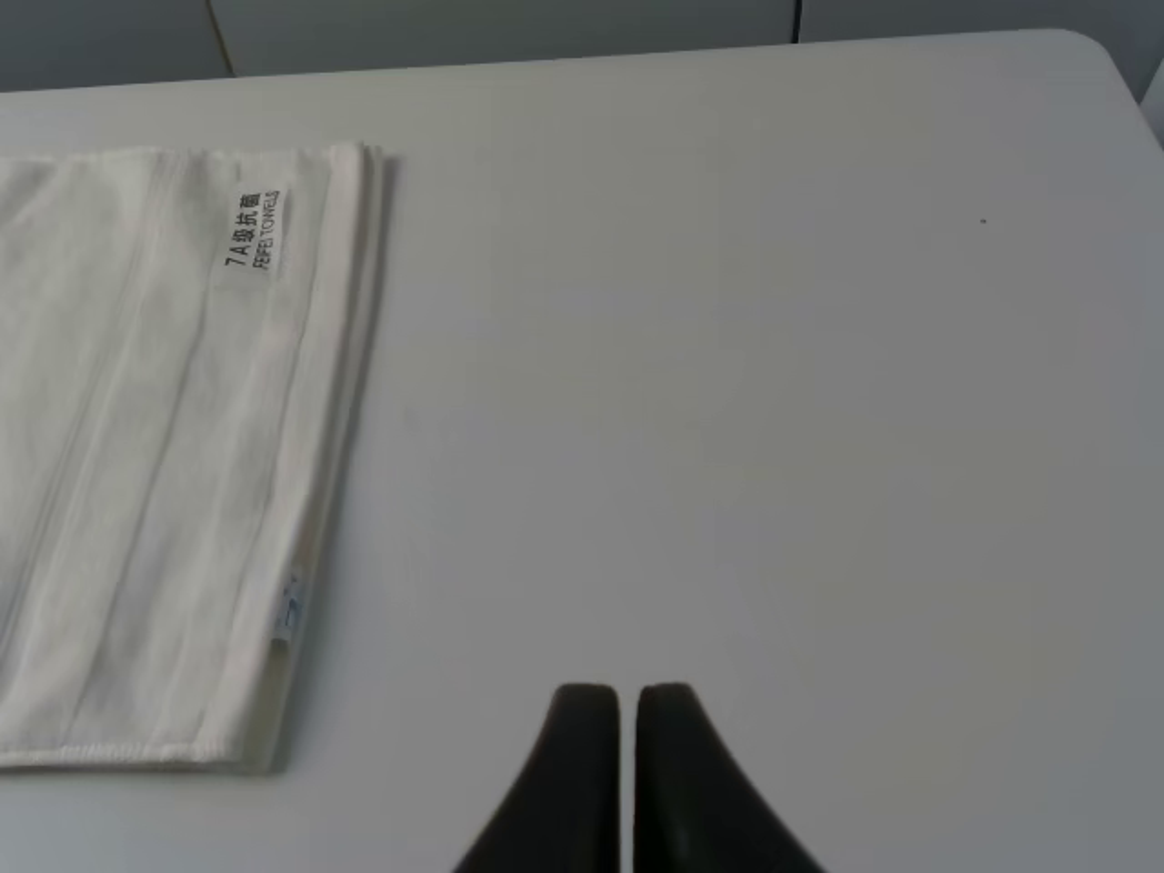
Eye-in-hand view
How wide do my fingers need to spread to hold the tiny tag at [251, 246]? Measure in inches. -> Roughly 1.0 inches.
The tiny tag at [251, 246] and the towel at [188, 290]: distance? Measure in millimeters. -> Roughly 37 millimeters.
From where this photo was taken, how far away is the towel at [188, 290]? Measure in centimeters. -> Roughly 51.0 centimeters.
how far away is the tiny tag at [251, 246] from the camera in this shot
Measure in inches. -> Roughly 20.7 inches.
